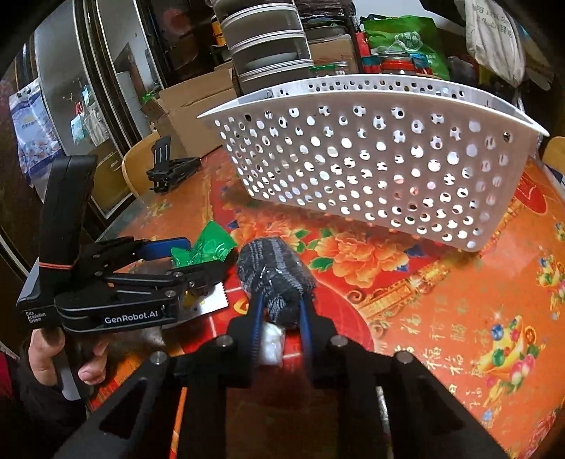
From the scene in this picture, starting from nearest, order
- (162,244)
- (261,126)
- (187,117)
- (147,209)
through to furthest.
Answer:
(261,126), (162,244), (147,209), (187,117)

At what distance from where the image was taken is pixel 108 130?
555 millimetres

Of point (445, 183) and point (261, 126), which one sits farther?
point (261, 126)

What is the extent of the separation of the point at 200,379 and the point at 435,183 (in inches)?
6.16

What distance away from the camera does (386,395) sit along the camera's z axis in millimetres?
60

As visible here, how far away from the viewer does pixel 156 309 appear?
110 millimetres

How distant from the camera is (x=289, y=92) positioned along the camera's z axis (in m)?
0.276

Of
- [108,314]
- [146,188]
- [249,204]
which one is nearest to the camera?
[108,314]

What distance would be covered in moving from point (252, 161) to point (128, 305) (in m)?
0.159

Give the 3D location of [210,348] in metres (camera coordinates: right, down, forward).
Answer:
(-0.027, 0.041, 0.075)

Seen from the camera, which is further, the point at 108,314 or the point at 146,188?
the point at 146,188

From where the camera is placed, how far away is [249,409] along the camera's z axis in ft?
0.353

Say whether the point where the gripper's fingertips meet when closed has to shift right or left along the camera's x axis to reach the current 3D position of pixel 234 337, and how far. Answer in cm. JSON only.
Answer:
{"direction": "left", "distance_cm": 2.0}

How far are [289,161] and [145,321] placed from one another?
15.5 cm

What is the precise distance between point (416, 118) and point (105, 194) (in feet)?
3.664

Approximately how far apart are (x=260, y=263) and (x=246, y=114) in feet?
0.382

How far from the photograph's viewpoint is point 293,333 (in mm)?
140

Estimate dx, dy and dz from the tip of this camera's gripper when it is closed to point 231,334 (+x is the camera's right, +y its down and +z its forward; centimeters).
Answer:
(-2.2, 0.3, -4.2)

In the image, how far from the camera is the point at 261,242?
0.506ft

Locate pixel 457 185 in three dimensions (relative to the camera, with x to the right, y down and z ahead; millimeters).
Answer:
(110, -35, 97)

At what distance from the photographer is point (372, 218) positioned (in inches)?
6.67

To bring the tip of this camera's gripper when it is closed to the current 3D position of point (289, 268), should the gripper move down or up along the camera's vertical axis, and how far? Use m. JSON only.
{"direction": "up", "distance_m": 0.021}

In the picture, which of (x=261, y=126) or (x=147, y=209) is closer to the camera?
(x=261, y=126)

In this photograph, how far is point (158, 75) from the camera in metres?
0.630

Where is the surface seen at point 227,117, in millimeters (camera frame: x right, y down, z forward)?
(-46, -110, 165)

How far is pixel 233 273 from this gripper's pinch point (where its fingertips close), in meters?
0.077

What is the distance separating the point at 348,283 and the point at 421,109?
128 mm
